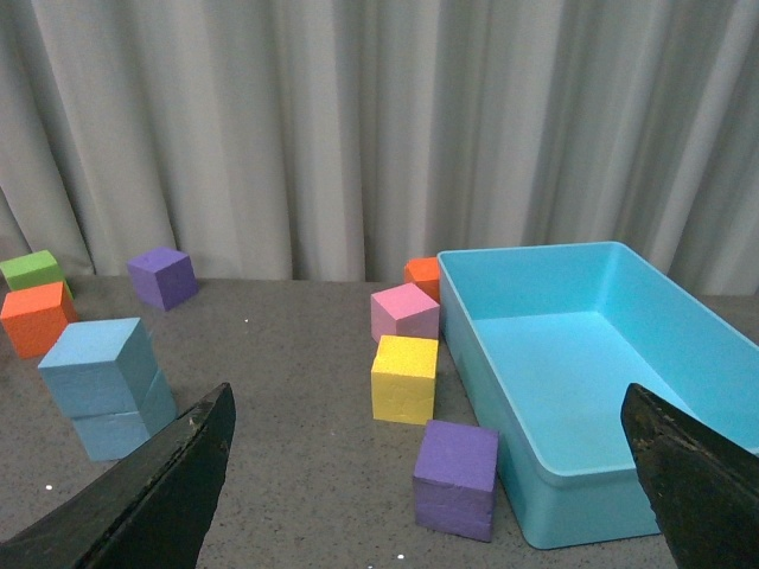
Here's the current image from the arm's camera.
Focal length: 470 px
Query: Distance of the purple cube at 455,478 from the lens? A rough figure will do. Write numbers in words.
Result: three hundred thirty-nine millimetres
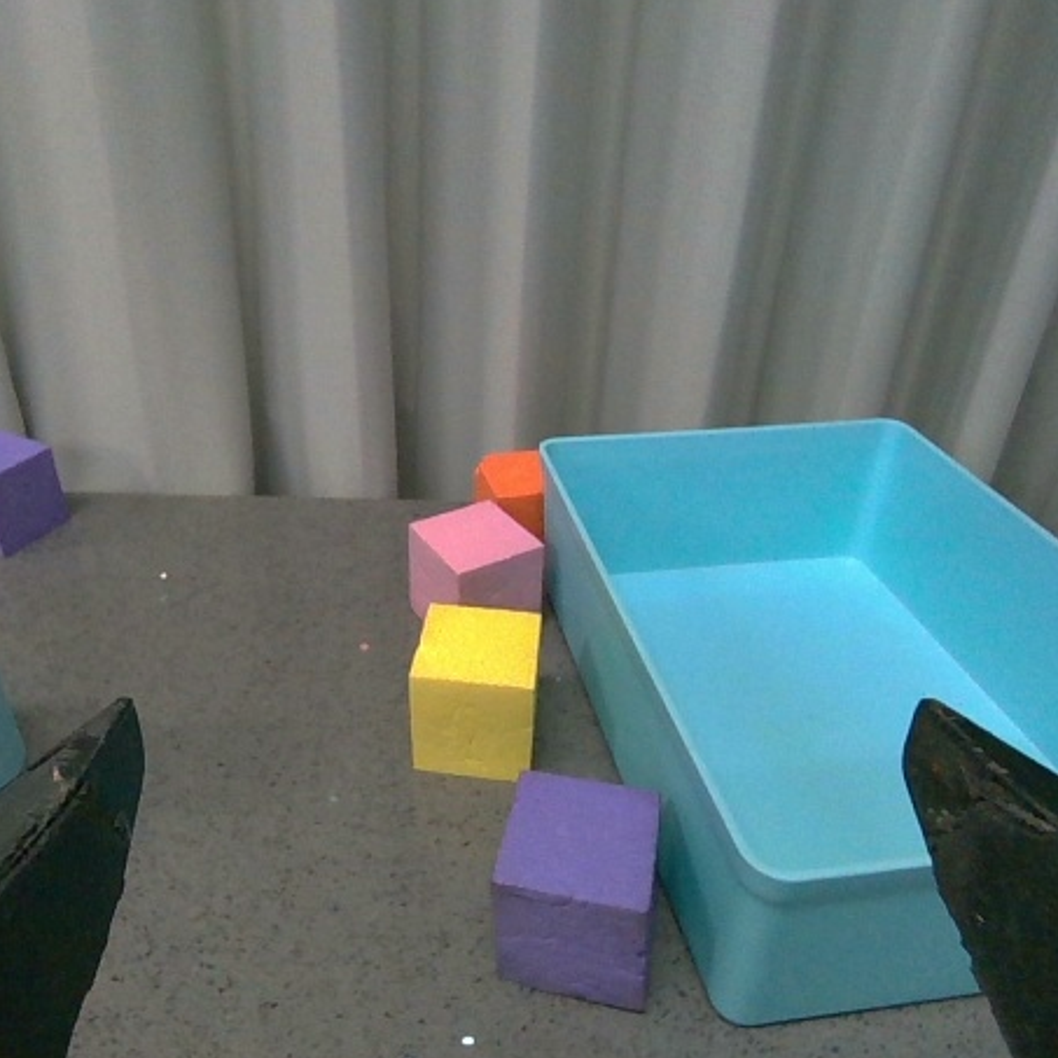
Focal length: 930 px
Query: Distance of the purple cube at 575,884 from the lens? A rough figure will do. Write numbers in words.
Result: three hundred thirty-nine millimetres
